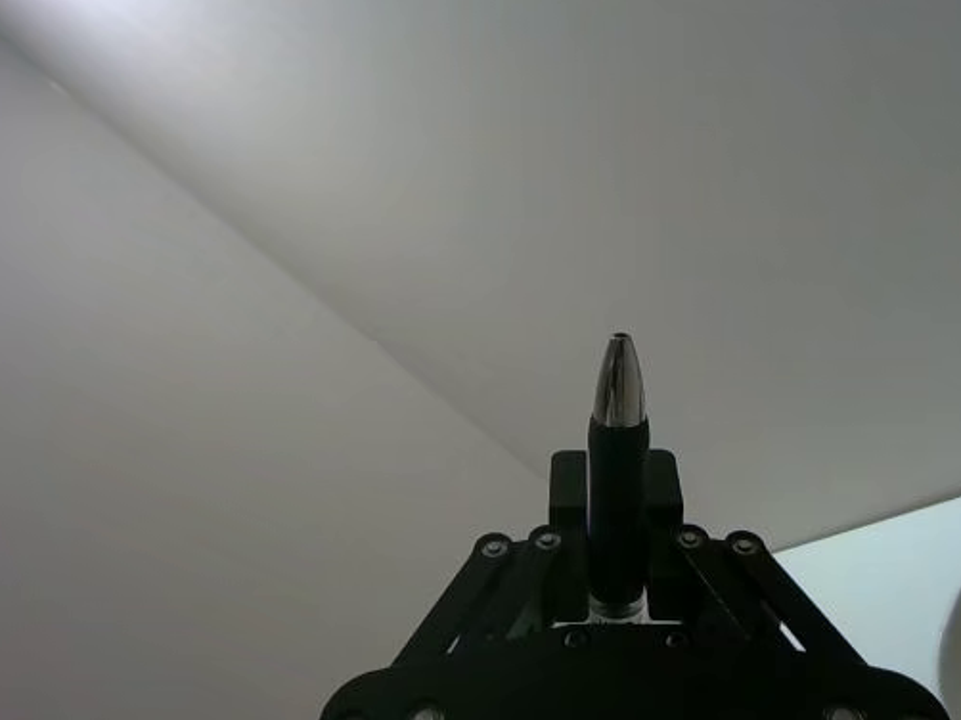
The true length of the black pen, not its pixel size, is 0.054 metres.
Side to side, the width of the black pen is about 0.012 metres.
